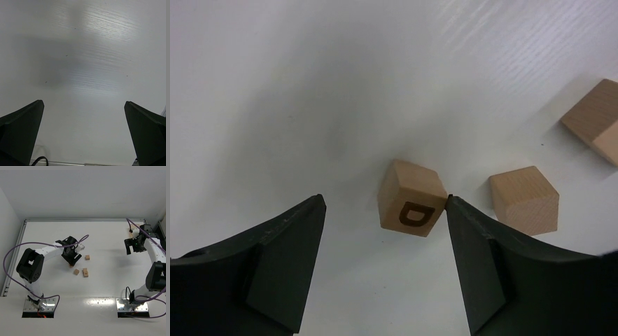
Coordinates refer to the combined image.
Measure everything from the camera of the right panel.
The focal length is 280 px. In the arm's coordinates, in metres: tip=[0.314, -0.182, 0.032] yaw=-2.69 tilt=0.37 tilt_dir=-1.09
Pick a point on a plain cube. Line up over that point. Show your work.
Plain cube: at (524, 199)
Where the gripper would land: (384, 202)
Gap right in the picture ~ 0.078 m
Gap up in the picture ~ 0.000 m
Picture right, in the arm's axes = (cos(yaw), sin(yaw)) = (cos(-2.69), sin(-2.69)) = (-0.900, -0.436)
Picture up, in the arm's axes = (-sin(yaw), cos(yaw)) = (0.436, -0.900)
Move = gap right * picture right + gap up * picture up = 0.078 * (-0.900, -0.436) + 0.000 * (0.436, -0.900) = (-0.070, -0.034) m
Target = tip + move = (0.314, -0.182) + (-0.070, -0.034) = (0.244, -0.216) m
Length of the move = sqrt((-0.070)**2 + (-0.034)**2) = 0.078 m
Lined up before the move (within 0.02 m)? 0.078 >= 0.02, so no
